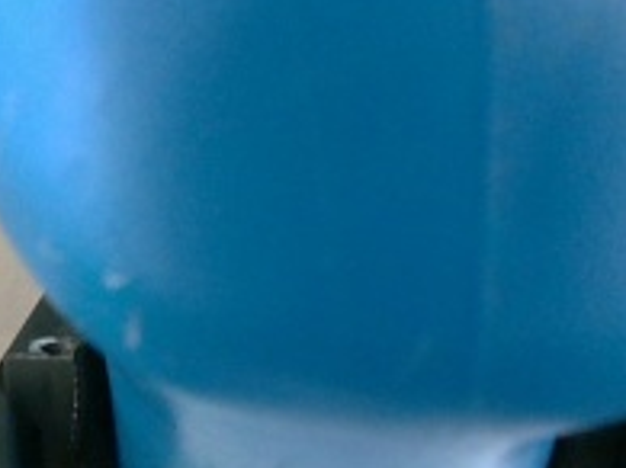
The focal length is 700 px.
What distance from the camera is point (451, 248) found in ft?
0.15

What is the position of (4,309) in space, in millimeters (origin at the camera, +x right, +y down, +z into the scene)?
(-488, 119, 1051)

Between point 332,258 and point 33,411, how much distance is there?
0.05 metres

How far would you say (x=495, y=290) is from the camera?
4.7 cm

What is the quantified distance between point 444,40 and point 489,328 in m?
0.02

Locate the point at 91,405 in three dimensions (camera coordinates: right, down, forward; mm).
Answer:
(-25, 20, 77)

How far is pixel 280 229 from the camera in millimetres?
44

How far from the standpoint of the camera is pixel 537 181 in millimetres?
45

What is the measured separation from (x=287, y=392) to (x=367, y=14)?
0.03 meters

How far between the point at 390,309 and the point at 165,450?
3.1 cm

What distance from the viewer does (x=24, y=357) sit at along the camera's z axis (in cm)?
7.8

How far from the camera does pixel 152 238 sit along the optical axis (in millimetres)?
44

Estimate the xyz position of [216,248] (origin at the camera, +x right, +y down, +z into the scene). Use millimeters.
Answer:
(-6, 1, 45)

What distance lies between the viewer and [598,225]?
4.6cm

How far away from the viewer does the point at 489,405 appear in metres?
0.05

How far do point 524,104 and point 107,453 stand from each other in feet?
0.20

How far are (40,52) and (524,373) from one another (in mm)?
39

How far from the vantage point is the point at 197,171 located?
0.04 meters
